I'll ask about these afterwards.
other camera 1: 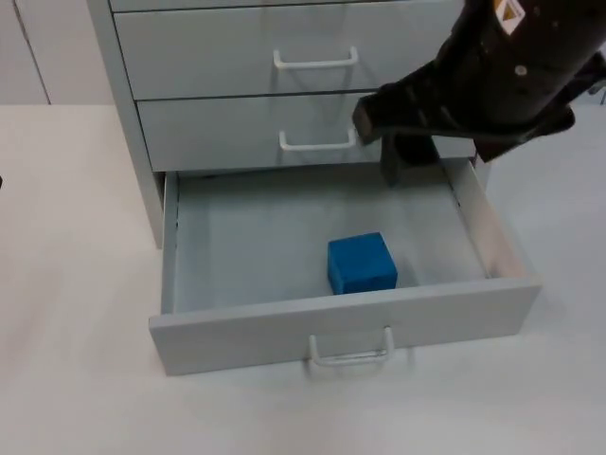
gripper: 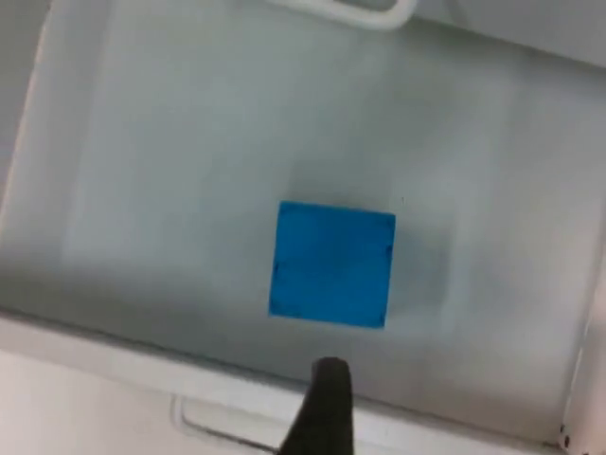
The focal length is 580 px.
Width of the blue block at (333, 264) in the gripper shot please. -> 51 mm
